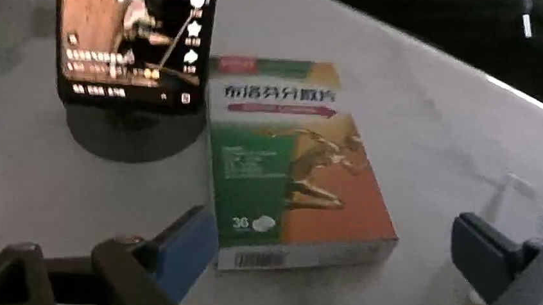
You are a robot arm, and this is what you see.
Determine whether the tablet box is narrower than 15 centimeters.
yes
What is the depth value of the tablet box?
24.2 centimeters.
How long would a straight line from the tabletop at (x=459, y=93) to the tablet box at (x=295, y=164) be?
Roughly 18.3 centimeters in a straight line.
